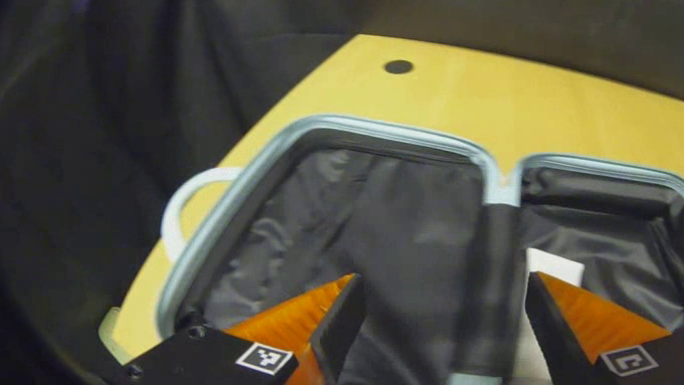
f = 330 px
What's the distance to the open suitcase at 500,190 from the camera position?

24.4 centimetres

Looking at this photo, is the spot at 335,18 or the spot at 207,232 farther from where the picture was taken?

The spot at 335,18

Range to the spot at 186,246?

24.7 centimetres

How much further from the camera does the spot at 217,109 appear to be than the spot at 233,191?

51.8 centimetres

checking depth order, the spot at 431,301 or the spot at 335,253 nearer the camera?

The spot at 431,301

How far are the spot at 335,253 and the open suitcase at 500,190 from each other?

15.0 centimetres

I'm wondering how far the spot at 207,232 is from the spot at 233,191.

4.9 centimetres

